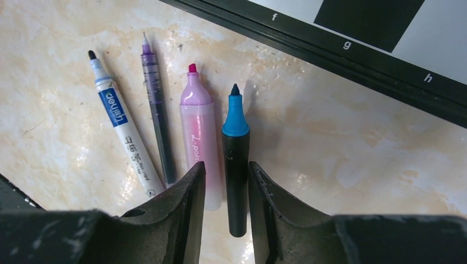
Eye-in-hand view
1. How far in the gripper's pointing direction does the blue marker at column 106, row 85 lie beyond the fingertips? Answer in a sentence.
The axial distance from the jaws to the blue marker at column 106, row 85 is 2.4 in.
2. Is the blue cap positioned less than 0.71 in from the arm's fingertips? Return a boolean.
false
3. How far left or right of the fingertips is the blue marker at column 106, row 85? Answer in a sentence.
The lateral offset of the blue marker at column 106, row 85 from the gripper fingertips is 3.6 in to the left.
